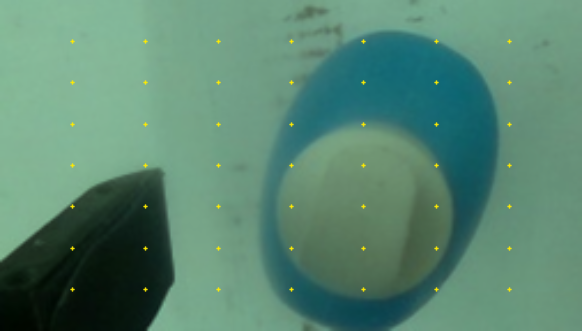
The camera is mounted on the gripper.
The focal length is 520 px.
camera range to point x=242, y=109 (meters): 0.30
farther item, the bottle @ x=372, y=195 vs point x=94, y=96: point x=94, y=96
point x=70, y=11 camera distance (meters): 0.31
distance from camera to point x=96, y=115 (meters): 0.32
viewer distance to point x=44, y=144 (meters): 0.33
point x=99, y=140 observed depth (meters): 0.32
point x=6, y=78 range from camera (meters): 0.33
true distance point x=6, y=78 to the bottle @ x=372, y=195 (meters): 0.31
